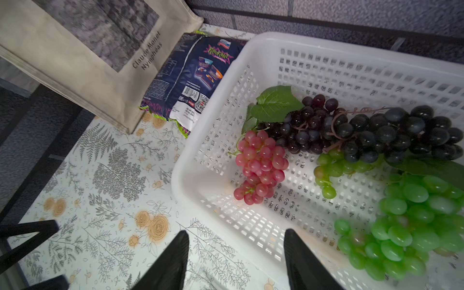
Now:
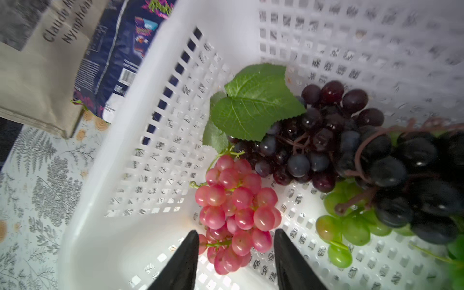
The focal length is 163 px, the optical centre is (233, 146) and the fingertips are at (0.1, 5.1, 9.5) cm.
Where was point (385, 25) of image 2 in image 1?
[346, 68]
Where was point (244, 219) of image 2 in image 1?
[266, 164]
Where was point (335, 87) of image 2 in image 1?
[320, 97]
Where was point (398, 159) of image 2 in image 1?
[350, 125]
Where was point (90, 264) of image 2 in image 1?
[188, 184]
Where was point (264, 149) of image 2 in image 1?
[283, 130]
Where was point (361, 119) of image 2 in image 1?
[335, 113]
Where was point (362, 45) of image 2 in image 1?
[336, 77]
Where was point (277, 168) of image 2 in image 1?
[290, 142]
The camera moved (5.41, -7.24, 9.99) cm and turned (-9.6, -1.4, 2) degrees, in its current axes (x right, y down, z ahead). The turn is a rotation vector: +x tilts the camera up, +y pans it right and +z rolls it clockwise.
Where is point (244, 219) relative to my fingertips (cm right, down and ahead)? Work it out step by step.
In image 1: (266, 164)
Lens distortion: small
With the camera's turn undone = (266, 164) rotated by (9.6, 1.4, -2) degrees = (270, 135)
Disparity in y = 135 - 219 = -84 px
Pixels from centre = 135 - 146 = -11 px
Depth = (focal length × move down - pixels from centre × move ahead) / disparity = (163 × (-7.24) - (-11) × 9.99) / (-84) = (-1180.12 - (-109.89)) / (-84) = -1070.23 / (-84) = 12.7 cm
Right of the camera ≈ 0.9 cm
Down from the camera ≈ 5.3 cm
Offset = (right, down, depth) - fingertips = (0.9, 5.3, 12.7) - (0.1, 5.1, 9.5) = (0.8, 0.2, 3.2) cm
Would closing now pinch that exact spot? no
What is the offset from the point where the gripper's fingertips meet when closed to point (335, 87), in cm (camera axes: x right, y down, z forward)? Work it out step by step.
In image 1: (320, 97)
Lens distortion: small, but non-square pixels can throw off triangulation
Estimated depth ≈ 14.1 cm
Right of the camera ≈ 8.8 cm
Down from the camera ≈ -4.8 cm
Offset = (right, down, depth) - fingertips = (8.8, -4.8, 14.1) - (0.1, 5.1, 9.5) = (8.7, -9.9, 4.6) cm
Would closing now pinch that exact spot? no
